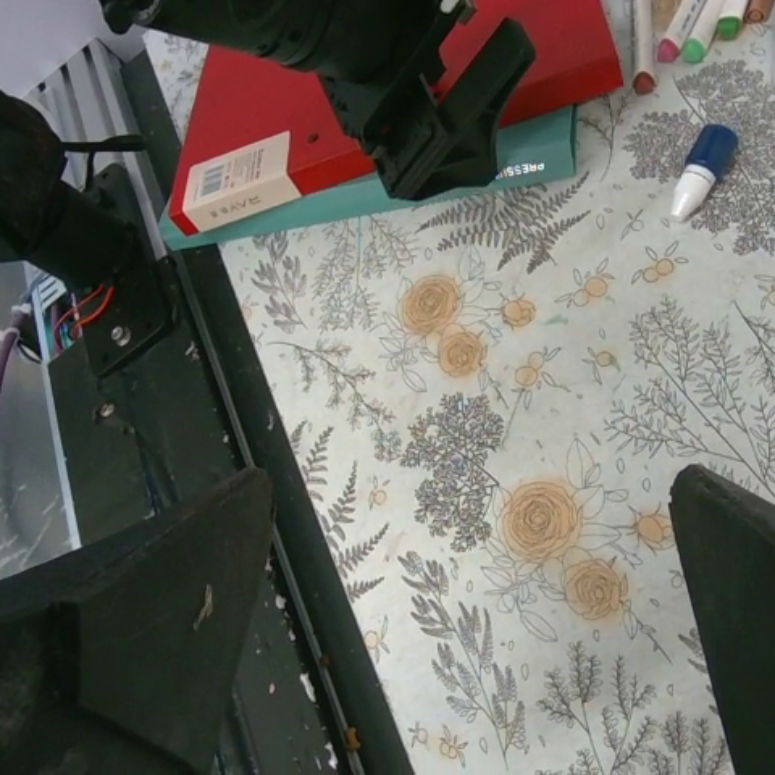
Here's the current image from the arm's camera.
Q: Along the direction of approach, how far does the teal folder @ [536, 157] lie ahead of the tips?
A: 11.2 in.
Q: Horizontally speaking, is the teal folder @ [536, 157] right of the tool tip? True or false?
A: True.
